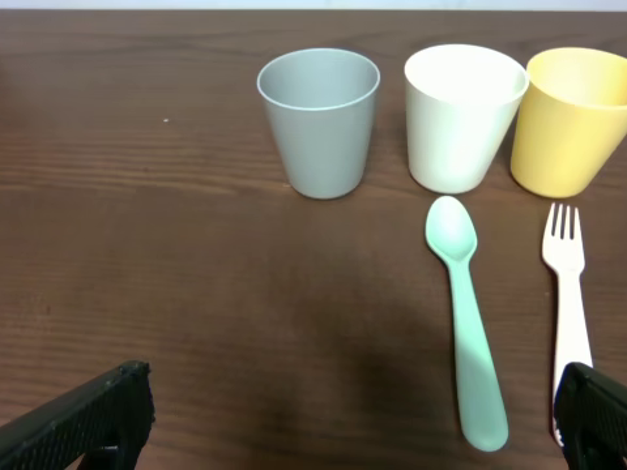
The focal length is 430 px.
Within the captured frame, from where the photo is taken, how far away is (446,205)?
28.5cm

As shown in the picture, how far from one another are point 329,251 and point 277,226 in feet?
0.144

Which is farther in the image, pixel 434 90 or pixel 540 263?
pixel 434 90

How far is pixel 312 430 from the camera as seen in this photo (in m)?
0.208

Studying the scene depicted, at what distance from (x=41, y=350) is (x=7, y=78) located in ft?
1.174

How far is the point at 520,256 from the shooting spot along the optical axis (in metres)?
0.266

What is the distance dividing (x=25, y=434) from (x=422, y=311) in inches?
8.28

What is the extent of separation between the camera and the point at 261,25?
52.7 centimetres

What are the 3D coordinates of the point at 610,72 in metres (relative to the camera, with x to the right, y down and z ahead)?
(0.202, -0.111, 0.271)

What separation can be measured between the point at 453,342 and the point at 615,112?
0.537ft

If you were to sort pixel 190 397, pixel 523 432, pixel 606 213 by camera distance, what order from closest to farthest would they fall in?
pixel 523 432
pixel 190 397
pixel 606 213

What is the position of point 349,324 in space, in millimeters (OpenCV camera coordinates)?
(21, 52, 244)

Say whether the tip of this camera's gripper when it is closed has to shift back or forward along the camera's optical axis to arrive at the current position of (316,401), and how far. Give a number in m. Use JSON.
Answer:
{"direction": "forward", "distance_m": 0.122}

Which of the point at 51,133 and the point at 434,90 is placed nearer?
the point at 434,90

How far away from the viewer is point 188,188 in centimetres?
33.3

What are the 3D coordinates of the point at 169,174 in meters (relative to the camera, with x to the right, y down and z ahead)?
(-0.113, -0.048, 0.346)

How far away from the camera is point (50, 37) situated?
534 mm

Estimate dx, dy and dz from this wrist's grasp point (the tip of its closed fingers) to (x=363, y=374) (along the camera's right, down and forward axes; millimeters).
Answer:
(20, 40, 129)

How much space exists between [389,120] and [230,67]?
0.193 m

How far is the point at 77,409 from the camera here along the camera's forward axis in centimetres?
7.4

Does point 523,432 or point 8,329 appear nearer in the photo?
point 523,432

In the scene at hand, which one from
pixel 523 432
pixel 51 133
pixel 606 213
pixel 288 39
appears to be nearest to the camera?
pixel 523 432

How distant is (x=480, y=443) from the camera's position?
19.2 cm

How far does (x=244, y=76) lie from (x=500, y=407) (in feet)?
1.260

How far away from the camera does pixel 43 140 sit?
38.8 centimetres

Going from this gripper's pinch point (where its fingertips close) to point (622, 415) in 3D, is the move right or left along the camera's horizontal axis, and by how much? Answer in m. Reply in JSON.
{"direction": "right", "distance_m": 0.046}

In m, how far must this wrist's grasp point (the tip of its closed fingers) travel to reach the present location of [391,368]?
0.140
